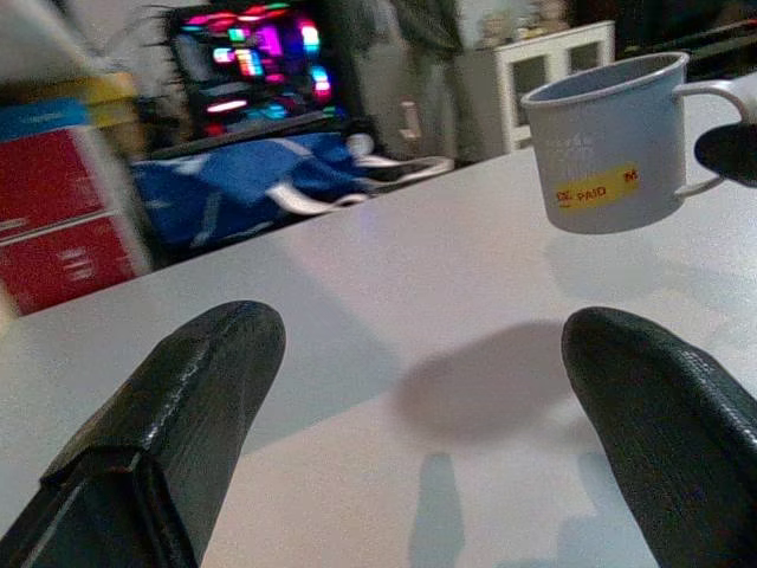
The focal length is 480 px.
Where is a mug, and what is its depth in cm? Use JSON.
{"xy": [609, 142], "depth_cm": 25.6}
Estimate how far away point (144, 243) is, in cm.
72.5
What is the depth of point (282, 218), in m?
0.773
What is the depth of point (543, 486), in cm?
21.0
